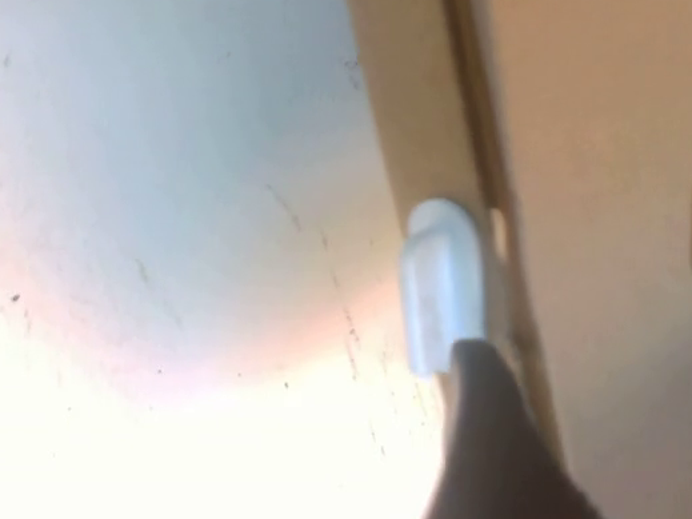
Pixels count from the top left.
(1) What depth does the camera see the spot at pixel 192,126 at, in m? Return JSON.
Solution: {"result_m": 0.28}
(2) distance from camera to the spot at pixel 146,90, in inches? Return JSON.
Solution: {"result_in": 10}
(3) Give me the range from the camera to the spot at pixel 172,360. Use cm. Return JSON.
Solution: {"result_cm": 27}
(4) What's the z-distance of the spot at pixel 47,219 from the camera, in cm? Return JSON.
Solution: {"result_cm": 23}
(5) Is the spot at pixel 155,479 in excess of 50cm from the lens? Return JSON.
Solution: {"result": false}
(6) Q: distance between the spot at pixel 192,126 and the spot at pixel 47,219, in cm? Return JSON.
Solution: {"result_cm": 6}
